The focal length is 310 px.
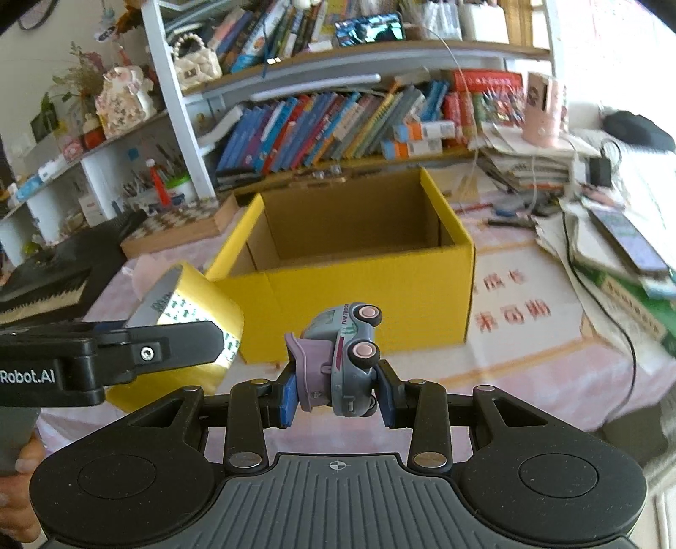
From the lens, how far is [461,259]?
24.1cm

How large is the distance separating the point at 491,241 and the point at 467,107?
46.6 centimetres

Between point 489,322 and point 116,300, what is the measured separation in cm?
64.3

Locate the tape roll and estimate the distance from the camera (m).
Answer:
[203, 304], 0.135 m

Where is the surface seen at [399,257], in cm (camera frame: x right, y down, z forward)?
(4.6, -2.7, 24.2)

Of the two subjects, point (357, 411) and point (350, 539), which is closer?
point (350, 539)

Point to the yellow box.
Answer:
[372, 296]

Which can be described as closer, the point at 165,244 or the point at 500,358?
the point at 500,358

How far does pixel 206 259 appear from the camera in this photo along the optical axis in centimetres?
55.6

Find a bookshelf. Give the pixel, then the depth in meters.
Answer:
[338, 127], 0.712 meters

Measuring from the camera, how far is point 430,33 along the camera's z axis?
19.08 inches

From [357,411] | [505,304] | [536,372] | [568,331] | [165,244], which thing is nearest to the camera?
[357,411]

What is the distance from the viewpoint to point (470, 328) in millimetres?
318

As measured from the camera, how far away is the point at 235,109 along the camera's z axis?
0.64 meters

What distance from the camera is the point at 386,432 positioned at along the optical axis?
0.26 meters

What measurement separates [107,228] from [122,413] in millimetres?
696

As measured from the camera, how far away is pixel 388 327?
0.953 feet

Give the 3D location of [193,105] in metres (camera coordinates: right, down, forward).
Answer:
(-0.398, -0.507, 0.683)

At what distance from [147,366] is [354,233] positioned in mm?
396

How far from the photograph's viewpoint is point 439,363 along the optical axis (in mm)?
294
